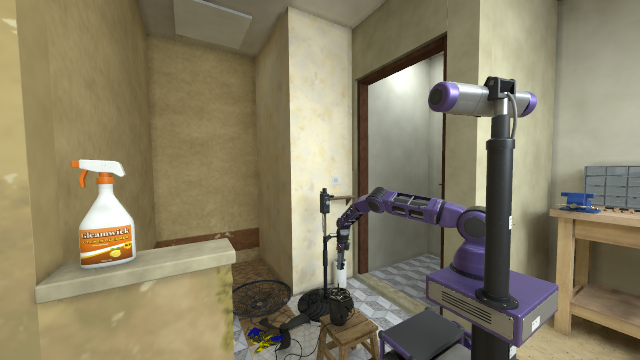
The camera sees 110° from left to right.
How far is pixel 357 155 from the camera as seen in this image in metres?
2.383

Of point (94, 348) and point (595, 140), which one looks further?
point (595, 140)

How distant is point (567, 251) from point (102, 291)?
8.048 ft

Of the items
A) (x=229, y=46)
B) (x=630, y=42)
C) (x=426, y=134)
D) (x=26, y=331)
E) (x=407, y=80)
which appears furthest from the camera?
(x=426, y=134)

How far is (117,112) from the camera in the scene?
3.982 ft

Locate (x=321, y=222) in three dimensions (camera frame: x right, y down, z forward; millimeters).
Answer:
(15, 418, 2243)

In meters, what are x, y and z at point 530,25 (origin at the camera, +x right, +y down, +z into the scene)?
(1.568, -1.151, 1.699)

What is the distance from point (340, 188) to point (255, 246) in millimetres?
1492

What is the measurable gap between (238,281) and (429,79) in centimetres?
338.6

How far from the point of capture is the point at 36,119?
51.1 centimetres

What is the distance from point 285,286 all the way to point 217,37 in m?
2.635

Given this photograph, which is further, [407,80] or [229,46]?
[407,80]

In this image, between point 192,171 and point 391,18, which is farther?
point 192,171

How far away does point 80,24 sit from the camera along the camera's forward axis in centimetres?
80.5

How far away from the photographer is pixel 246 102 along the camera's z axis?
9.502 ft

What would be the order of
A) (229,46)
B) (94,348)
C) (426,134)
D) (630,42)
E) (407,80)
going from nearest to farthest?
(94,348) < (630,42) < (229,46) < (407,80) < (426,134)

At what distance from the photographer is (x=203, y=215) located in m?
2.695

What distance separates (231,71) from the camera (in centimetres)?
279.3

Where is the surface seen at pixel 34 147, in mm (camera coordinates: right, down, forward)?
(-627, -71, 501)

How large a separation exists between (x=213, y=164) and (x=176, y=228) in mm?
822

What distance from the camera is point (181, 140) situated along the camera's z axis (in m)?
2.555

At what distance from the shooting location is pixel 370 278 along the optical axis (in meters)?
2.322

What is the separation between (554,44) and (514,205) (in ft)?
4.942
